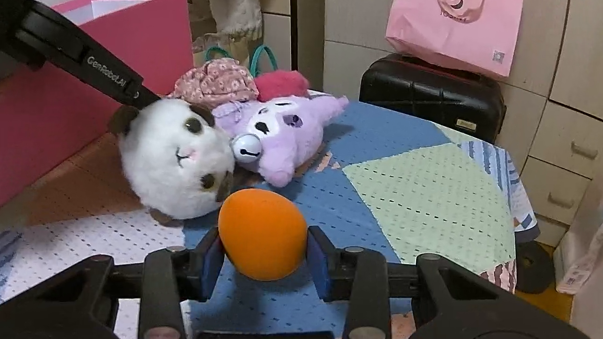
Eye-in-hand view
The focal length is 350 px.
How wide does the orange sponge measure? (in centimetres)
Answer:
3.3
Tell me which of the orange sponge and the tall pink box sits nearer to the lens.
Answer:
orange sponge
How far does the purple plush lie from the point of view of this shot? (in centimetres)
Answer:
24.7
